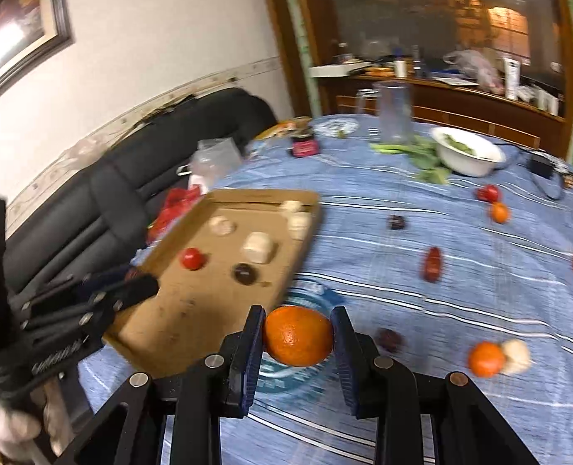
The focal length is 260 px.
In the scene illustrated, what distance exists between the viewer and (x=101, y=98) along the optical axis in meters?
0.90

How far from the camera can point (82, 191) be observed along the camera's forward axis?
2.769 ft

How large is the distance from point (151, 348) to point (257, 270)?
6.52 inches

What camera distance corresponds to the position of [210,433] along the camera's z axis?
44 millimetres

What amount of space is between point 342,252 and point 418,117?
0.90 m

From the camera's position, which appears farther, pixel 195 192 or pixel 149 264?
pixel 195 192

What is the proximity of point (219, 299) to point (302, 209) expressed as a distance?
0.568 ft

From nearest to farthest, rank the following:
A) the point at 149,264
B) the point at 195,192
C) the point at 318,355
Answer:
the point at 318,355 → the point at 149,264 → the point at 195,192

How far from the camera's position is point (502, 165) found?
37.9 cm

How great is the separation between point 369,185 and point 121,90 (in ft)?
4.33

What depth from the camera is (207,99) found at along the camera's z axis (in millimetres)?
1194

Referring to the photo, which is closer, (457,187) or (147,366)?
(147,366)

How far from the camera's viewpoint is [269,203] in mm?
401

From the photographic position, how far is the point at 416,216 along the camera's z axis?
32.4 centimetres

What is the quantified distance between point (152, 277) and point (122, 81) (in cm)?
136.4

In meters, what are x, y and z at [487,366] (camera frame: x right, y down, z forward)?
(0.170, 0.111, 0.143)

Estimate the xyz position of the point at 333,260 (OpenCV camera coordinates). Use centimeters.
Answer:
(5.6, 3.4, 30.2)

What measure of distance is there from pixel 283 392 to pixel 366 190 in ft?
1.05

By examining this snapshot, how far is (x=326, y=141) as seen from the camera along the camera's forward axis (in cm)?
58.4

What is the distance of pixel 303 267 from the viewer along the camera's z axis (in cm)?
30.6

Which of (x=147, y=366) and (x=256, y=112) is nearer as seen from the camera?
(x=147, y=366)

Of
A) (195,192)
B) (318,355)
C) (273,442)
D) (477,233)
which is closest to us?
(318,355)

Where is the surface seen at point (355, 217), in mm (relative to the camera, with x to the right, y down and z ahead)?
(98, -22, 354)
